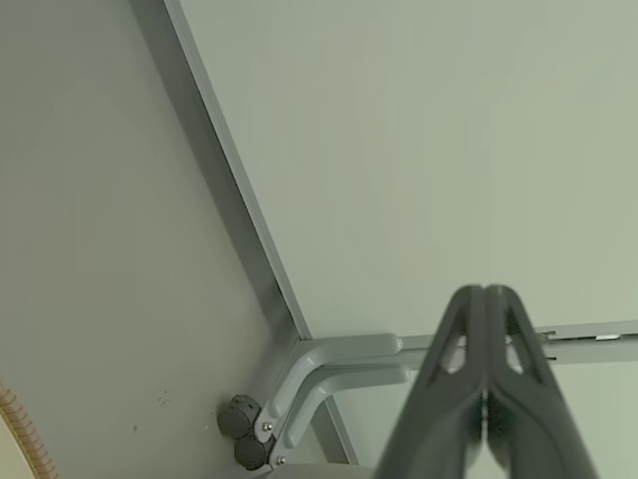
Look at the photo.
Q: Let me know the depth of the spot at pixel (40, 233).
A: 649 mm
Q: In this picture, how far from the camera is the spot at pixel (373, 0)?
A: 676 mm
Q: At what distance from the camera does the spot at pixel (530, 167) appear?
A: 710 mm
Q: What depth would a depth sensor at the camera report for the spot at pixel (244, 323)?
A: 958 mm
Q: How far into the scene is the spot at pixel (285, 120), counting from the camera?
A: 794 mm
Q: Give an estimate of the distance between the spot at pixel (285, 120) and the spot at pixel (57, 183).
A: 278 mm
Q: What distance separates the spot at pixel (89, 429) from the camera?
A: 666 mm
